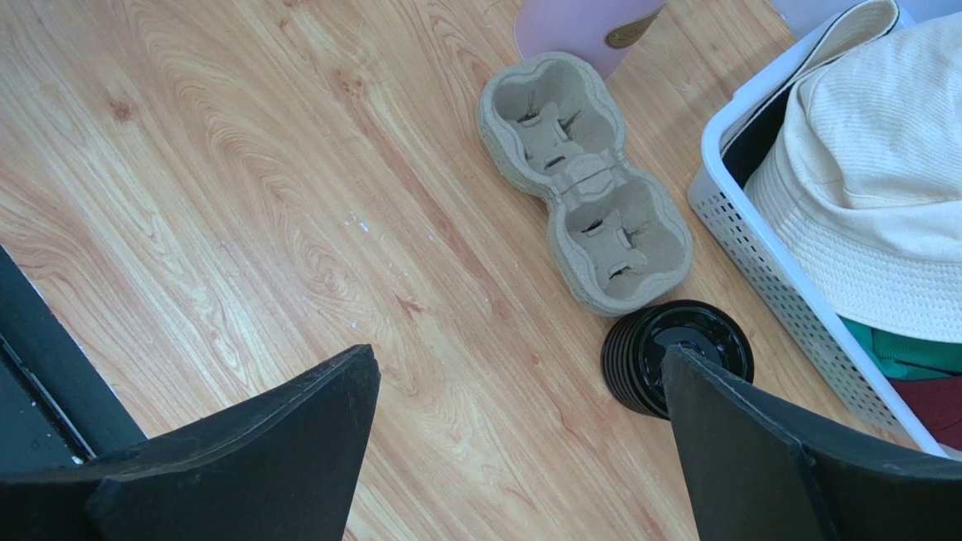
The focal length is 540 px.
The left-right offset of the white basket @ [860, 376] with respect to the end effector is 26.9 cm to the right.
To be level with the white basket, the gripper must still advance 13.9 cm.
